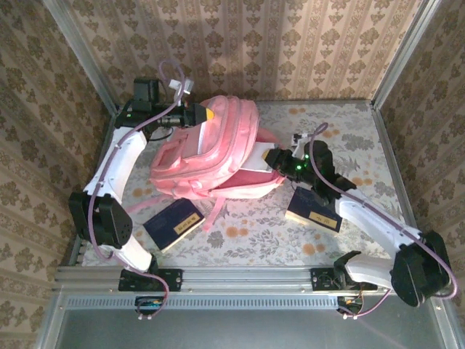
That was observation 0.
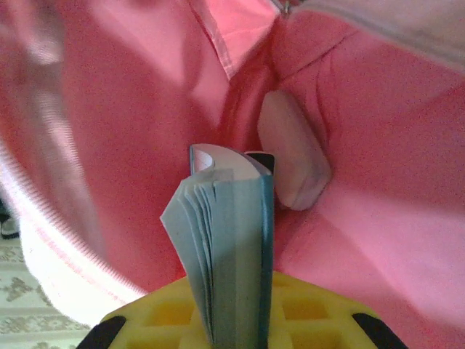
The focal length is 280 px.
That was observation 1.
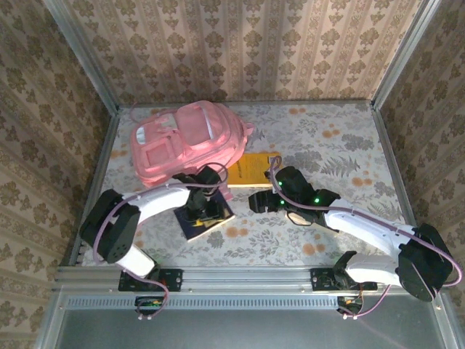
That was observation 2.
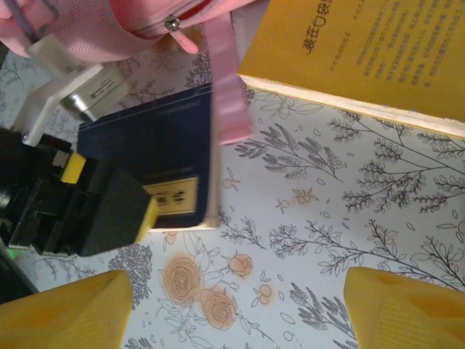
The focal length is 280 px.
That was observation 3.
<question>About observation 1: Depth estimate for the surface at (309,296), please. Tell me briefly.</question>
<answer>The camera is 7.2 centimeters from the surface at (309,296).</answer>
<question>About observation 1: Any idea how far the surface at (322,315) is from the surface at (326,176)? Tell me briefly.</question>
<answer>Roughly 20.8 centimeters in a straight line.</answer>
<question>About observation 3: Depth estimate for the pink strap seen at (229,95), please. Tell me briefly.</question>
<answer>The pink strap seen at (229,95) sits about 25.2 centimeters away.</answer>
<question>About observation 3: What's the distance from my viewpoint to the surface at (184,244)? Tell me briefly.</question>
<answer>24.4 centimeters, roughly.</answer>
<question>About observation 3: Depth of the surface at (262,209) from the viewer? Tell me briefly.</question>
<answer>21.8 centimeters from the camera.</answer>
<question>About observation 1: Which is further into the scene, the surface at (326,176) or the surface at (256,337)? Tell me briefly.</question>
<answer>The surface at (326,176), I'd say.</answer>
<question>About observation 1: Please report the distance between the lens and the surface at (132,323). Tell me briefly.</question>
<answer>The depth is 6.0 centimeters.</answer>
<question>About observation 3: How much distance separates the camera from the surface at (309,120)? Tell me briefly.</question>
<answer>21.4 centimeters from the camera.</answer>
